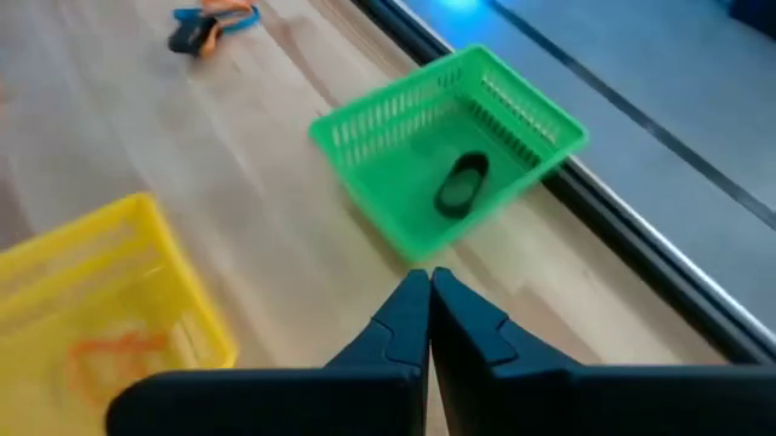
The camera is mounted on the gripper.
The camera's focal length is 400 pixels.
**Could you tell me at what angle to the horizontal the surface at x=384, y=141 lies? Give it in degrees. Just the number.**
77

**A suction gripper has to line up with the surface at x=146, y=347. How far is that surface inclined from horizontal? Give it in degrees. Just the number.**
1

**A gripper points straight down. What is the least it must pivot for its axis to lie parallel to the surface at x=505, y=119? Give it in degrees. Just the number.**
10

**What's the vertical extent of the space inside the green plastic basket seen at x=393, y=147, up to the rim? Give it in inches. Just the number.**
2.1

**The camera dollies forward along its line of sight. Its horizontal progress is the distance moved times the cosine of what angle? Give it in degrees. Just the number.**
60

